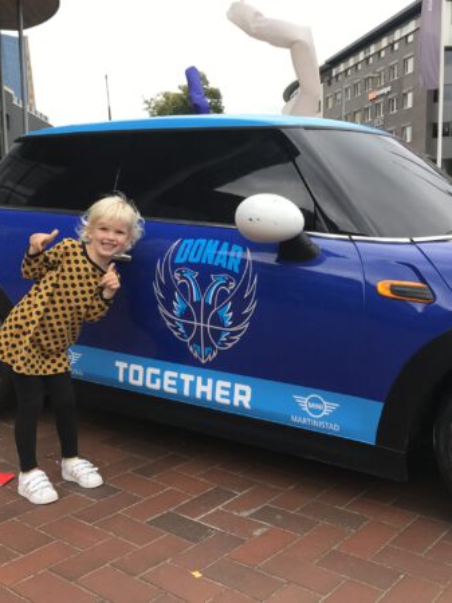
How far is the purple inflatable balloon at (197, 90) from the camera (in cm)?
573.0
